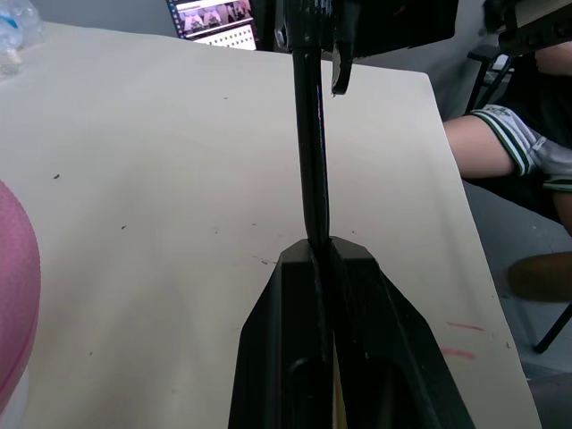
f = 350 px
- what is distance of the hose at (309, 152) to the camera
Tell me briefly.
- It's roughly 8.6 cm from the lens.
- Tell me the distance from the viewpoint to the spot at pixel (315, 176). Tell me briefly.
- 8.8 cm, roughly.
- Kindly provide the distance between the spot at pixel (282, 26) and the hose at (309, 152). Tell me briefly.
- Close to 3.0 cm.
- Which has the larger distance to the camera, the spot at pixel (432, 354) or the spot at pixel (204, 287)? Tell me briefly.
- I'd go with the spot at pixel (204, 287).
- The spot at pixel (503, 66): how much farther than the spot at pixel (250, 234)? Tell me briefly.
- The spot at pixel (503, 66) is 69.3 cm farther back.
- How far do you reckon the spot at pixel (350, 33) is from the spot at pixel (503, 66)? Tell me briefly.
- Close to 108.5 cm.
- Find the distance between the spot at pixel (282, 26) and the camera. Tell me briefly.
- The spot at pixel (282, 26) sits about 8.1 cm away.
